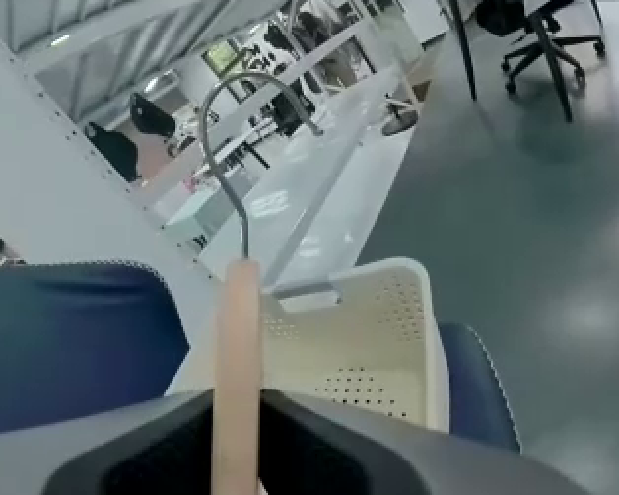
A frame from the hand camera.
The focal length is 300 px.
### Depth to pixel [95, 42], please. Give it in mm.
528

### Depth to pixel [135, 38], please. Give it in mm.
752

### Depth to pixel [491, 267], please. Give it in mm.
858

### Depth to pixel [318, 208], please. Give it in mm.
1065

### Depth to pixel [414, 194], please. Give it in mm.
1343

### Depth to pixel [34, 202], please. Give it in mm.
376

